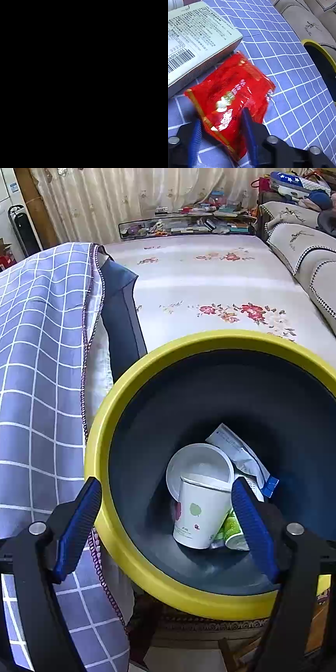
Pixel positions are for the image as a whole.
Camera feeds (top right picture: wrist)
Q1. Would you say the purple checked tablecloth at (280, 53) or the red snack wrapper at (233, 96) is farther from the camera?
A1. The purple checked tablecloth

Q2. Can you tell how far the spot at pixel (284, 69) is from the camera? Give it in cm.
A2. 21.3 cm

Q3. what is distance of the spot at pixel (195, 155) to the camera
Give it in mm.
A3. 68 mm

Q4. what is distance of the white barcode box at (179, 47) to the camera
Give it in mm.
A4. 108 mm

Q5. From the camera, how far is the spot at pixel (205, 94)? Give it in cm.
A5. 10.9 cm

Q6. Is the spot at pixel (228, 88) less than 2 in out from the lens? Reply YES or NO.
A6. NO

